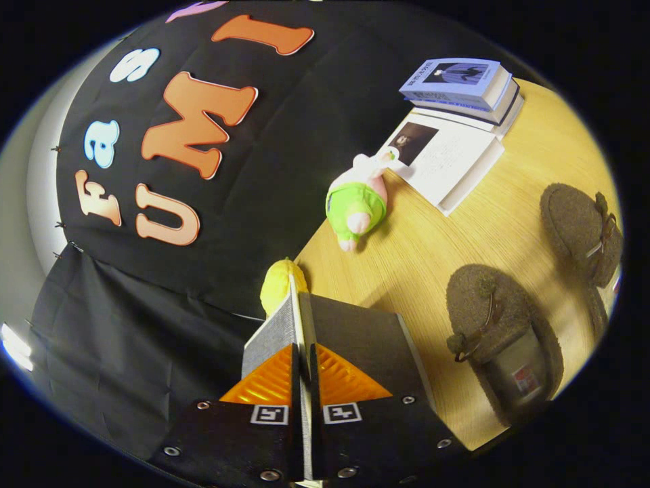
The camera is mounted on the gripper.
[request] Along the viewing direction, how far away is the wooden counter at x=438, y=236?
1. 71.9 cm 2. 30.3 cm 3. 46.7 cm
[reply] 2
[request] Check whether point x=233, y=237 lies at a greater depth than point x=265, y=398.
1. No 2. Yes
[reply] 2
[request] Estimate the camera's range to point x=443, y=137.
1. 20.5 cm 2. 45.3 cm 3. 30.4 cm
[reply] 3
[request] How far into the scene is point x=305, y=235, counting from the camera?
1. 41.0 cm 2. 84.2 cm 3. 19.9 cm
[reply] 2
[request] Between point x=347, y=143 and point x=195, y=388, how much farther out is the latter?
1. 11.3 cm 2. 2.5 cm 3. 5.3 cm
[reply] 1
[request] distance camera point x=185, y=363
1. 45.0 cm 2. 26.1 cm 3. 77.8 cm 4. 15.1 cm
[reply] 3
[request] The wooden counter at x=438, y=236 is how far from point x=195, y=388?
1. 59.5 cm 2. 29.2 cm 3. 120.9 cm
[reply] 3
